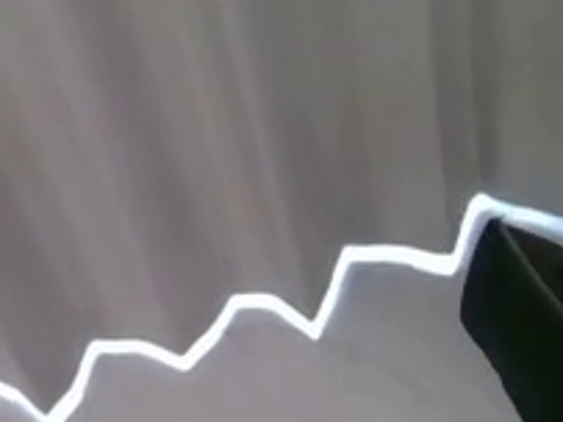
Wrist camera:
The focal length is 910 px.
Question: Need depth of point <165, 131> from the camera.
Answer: About 3.7 ft

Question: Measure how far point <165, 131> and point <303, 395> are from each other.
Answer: About 1.4 ft

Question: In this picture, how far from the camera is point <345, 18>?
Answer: About 3.7 ft

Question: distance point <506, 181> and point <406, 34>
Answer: About 1.1 ft

